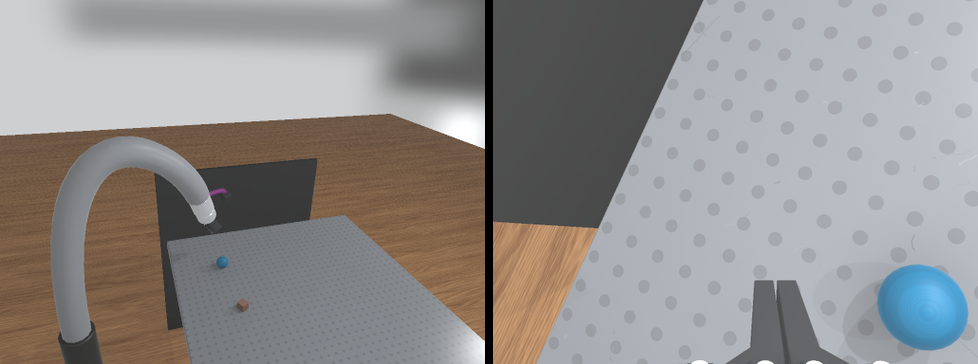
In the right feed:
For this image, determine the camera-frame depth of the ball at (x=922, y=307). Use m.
Maybe 0.186 m.

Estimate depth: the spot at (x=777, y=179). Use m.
Its depth is about 0.256 m.

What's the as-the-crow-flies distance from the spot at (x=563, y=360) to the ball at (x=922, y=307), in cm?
roughly 23.7 cm

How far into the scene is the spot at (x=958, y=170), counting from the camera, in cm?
22.8 cm or so.

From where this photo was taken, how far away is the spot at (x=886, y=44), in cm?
I'd say 25.0 cm.

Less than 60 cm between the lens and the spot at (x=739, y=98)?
Yes.

